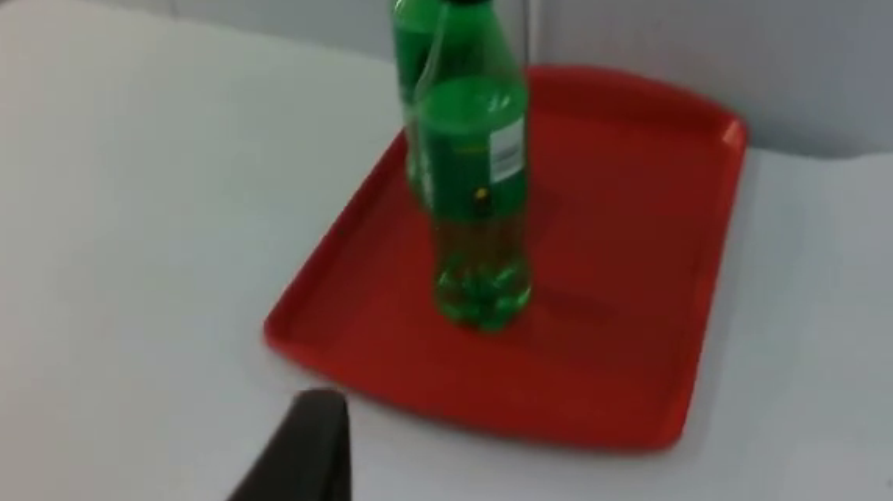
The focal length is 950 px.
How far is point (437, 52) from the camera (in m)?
0.506
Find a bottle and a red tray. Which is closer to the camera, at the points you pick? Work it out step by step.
Bottle: pixel (472, 94), depth ≈ 50.4 cm
Red tray: pixel (637, 158), depth ≈ 72.8 cm
Compare the depths: 50.4 < 72.8
Closer to the camera: bottle
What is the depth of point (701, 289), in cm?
60.1
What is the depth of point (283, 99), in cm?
85.6
